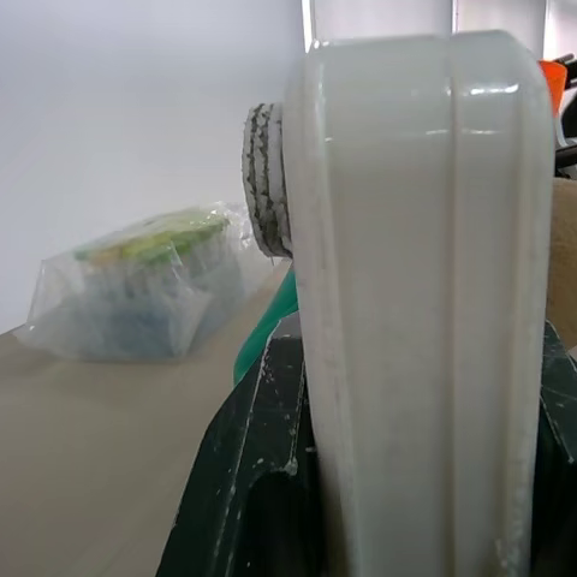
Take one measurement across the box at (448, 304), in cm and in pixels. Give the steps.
Real size ≈ 3.0 cm
Edge pixels: (299, 304), (545, 304)
Apparent size = 545 - 299 = 246 px
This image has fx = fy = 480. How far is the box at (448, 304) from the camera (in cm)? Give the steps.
Depth = focal length * real size / apparent size = 480 * 3.0 / 246 = 5.9 cm
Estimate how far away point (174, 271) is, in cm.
51.3
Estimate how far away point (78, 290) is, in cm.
51.7
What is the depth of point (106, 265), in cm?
52.5
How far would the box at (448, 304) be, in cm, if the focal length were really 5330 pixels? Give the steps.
Depth = focal length * real size / apparent size = 5330 * 3.0 / 246 = 65.0 cm
